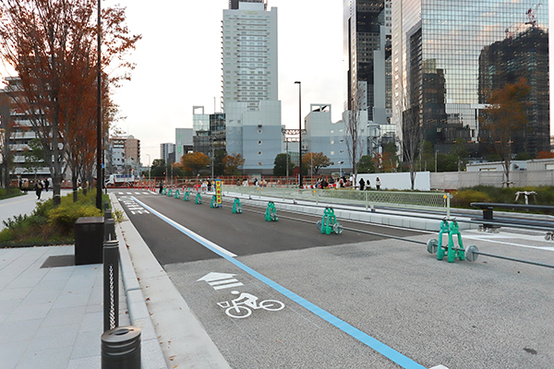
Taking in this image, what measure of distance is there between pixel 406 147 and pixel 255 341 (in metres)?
30.3

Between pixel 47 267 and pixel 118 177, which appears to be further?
pixel 118 177

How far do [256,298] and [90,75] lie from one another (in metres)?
12.4

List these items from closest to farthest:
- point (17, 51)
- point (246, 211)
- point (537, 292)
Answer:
1. point (537, 292)
2. point (17, 51)
3. point (246, 211)

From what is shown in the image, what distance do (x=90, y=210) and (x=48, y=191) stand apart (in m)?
49.4

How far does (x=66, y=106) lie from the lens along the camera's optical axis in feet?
39.0

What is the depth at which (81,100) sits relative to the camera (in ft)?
41.6

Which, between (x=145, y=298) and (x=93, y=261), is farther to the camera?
(x=93, y=261)

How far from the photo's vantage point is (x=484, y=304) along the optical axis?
4.86 meters

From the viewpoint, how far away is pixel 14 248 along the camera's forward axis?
8.90 m

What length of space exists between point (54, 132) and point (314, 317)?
1146 centimetres

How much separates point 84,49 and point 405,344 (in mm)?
13986

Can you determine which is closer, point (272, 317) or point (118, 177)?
point (272, 317)

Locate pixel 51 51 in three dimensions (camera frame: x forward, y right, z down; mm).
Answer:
(11195, -7382, -4363)

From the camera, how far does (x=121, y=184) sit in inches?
3066

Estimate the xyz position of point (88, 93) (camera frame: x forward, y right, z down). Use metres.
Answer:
(13.20, -7.28, -3.51)

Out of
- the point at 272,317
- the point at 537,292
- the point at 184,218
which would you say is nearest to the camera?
the point at 272,317

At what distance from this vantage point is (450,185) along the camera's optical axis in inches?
1342

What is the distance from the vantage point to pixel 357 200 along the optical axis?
1909 centimetres

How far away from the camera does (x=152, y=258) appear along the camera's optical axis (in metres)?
7.93

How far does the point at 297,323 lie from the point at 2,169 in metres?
60.3

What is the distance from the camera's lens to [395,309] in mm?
4711

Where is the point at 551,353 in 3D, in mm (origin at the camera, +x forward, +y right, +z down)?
(3475, 2788, 1719)
